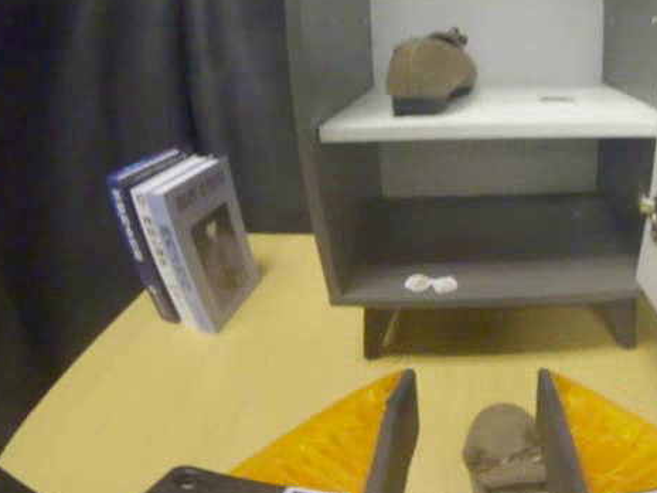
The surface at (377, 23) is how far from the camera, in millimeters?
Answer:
604 mm
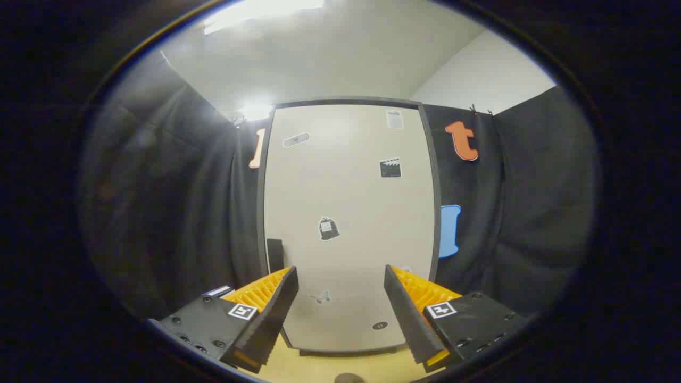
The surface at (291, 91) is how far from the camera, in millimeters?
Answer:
1543 mm
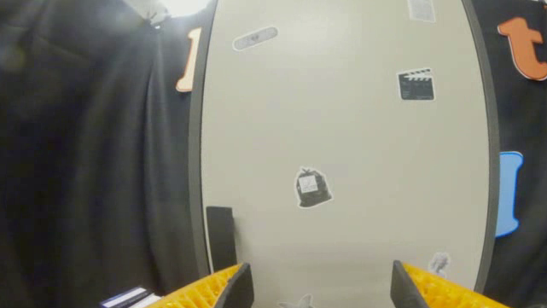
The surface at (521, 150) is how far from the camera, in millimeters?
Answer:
602 mm
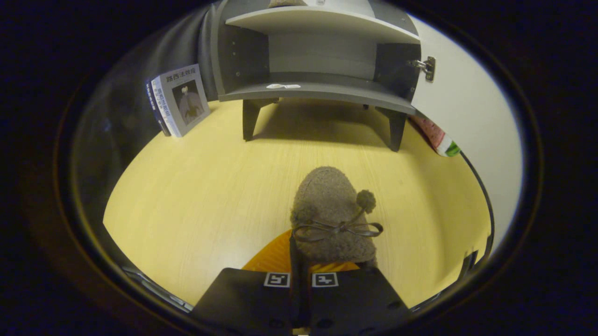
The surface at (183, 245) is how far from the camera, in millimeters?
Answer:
159 mm
